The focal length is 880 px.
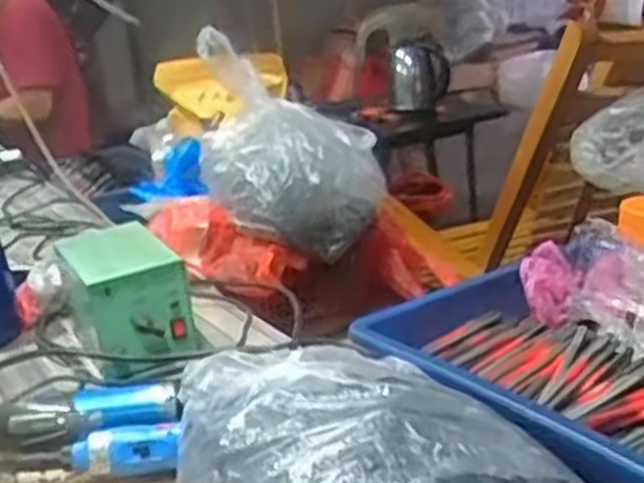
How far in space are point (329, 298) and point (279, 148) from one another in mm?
247

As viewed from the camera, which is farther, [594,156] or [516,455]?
[594,156]

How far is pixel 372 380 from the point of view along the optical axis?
0.574 m

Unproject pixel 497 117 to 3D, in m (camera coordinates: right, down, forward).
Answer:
(0.513, -0.364, 2.568)

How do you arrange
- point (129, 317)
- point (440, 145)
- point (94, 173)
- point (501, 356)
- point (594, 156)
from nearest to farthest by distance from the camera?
point (501, 356)
point (129, 317)
point (594, 156)
point (94, 173)
point (440, 145)

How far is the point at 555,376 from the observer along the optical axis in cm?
61.4

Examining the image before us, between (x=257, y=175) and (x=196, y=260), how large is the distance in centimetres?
12.2

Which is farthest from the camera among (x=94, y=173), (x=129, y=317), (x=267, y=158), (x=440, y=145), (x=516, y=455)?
(x=440, y=145)

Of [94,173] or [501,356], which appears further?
[94,173]

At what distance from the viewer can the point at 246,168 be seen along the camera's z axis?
3.391 ft

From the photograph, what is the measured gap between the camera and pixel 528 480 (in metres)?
0.481

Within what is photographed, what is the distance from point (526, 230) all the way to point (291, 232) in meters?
0.488

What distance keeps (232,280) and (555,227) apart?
585 millimetres

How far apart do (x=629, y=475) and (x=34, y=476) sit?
0.420 meters

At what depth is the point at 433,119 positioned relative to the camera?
8.276 ft

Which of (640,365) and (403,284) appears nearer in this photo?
(640,365)

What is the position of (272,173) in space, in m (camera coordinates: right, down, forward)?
(-0.058, -0.079, 1.030)

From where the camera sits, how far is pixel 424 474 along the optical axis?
1.572ft

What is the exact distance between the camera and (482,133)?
2.600m

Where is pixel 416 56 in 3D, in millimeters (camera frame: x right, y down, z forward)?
(259, -510, 2423)

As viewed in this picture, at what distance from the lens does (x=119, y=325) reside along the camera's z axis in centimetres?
79.8

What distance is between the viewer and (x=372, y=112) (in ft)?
8.174

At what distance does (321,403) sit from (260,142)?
54.9cm
